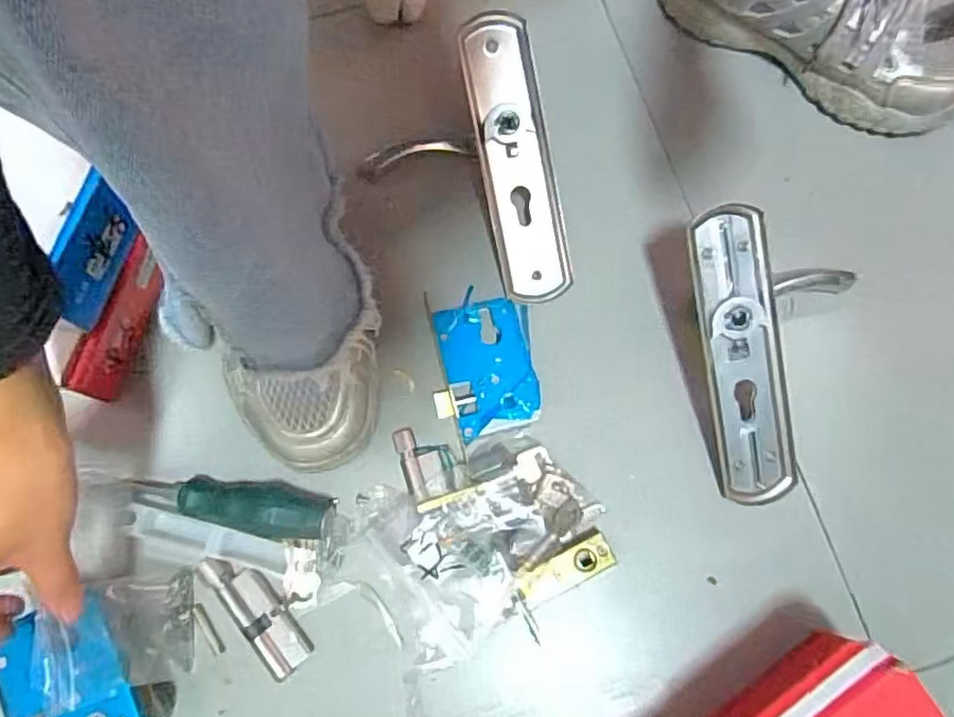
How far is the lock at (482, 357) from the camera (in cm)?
45.0
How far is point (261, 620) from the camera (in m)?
0.410
